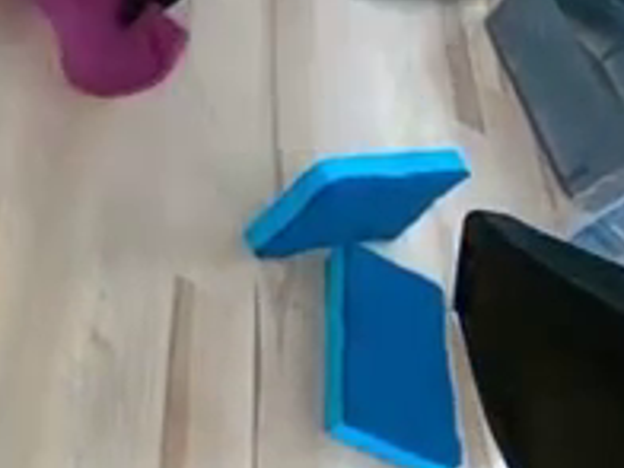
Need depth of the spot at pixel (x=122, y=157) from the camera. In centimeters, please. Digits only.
49.9
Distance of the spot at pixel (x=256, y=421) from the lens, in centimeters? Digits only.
46.8
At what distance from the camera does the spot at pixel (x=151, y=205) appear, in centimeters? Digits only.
49.5
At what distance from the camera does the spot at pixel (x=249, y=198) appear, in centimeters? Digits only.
54.2
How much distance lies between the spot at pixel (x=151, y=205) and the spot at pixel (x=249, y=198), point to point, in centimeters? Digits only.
6.5
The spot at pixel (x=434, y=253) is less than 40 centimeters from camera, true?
no
